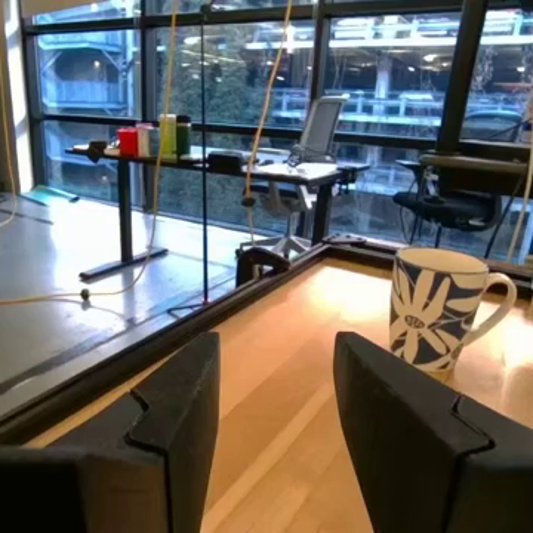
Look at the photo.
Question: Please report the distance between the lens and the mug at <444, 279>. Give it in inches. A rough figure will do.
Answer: Approximately 17 in.

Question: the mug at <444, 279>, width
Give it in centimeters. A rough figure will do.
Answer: I'd say 11 cm.

